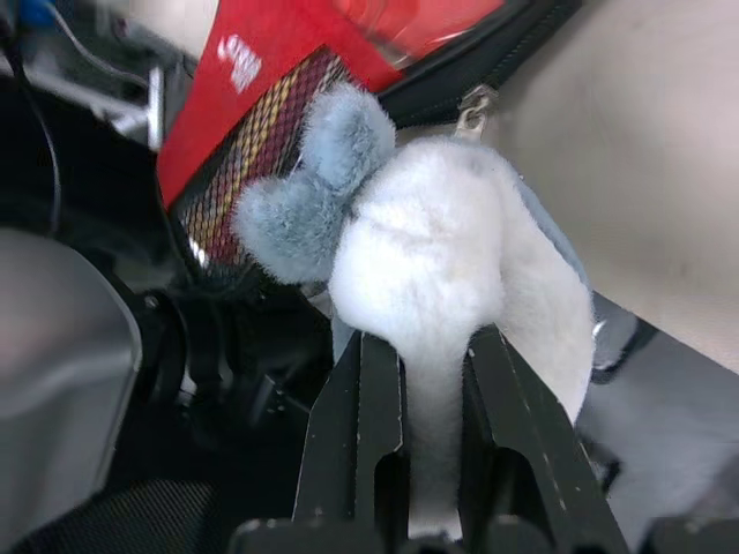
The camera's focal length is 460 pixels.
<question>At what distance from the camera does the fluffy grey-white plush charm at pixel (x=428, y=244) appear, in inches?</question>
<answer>3.0</answer>
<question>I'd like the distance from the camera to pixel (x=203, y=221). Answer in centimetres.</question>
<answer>20.8</answer>
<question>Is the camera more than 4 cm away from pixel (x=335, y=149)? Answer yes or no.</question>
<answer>Yes.</answer>
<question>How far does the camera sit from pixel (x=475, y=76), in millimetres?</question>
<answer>146</answer>
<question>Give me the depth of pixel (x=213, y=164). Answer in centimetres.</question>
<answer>20.5</answer>
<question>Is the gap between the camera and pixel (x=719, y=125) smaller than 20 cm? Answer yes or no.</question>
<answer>Yes.</answer>
